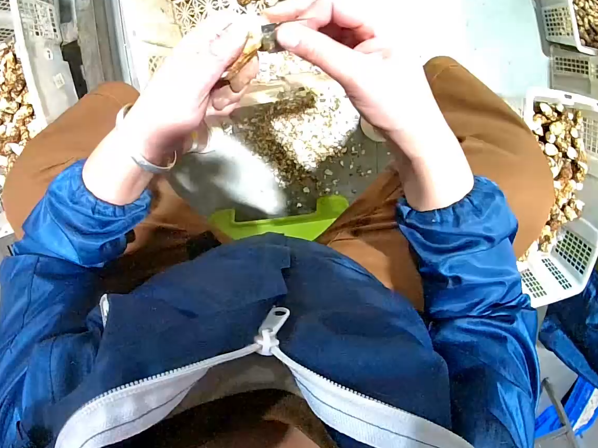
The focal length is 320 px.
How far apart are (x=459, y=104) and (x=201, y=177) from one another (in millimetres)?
641

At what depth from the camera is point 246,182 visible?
816 millimetres

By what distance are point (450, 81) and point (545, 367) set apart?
1842 mm

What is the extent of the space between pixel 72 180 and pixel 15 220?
17.1 cm

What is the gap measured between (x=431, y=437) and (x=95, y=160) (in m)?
0.285

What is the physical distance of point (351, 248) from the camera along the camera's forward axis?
0.408m

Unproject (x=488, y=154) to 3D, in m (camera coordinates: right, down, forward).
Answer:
(0.197, -0.073, 0.285)

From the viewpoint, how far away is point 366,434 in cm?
9.0

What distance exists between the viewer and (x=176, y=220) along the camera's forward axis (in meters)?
0.408

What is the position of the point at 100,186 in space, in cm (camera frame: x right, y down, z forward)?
(-16.3, -3.3, 22.8)

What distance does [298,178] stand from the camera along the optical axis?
2.635 ft

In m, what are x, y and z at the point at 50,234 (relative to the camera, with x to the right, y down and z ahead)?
(-0.227, 0.007, 0.230)

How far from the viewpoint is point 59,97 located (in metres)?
0.445

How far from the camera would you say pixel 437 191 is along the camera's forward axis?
0.753ft

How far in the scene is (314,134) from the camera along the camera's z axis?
75.3 centimetres

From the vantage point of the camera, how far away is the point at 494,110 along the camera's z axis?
34.0 cm

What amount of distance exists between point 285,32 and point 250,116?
22.51 inches
